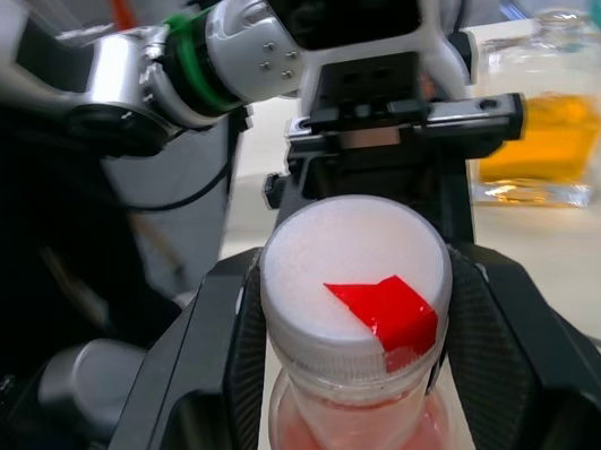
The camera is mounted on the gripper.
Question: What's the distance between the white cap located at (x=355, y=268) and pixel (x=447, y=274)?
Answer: 1.7cm

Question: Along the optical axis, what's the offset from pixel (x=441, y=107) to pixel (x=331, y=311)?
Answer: -6.6cm

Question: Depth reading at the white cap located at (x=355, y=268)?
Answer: 8.3cm

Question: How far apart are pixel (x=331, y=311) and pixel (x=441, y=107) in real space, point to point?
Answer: 9.4cm

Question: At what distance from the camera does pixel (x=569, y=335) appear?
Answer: 6.1cm

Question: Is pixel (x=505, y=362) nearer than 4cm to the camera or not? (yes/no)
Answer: no

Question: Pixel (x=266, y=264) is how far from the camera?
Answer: 8.5cm

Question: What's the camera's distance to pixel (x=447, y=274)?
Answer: 8.0cm

